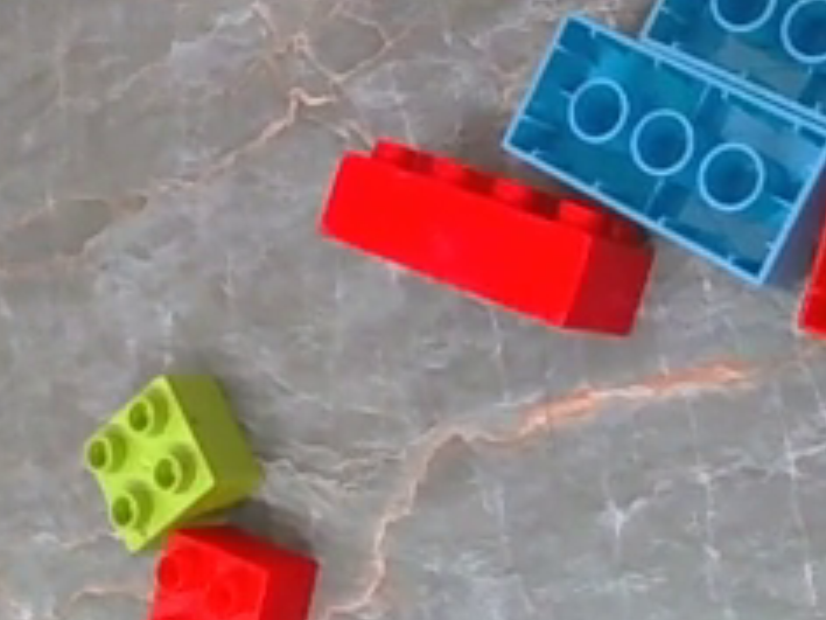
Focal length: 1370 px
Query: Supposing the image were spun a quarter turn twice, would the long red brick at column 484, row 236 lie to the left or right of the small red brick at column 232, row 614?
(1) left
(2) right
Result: (1) left
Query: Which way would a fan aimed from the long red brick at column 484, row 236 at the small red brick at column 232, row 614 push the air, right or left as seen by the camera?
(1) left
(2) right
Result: (1) left
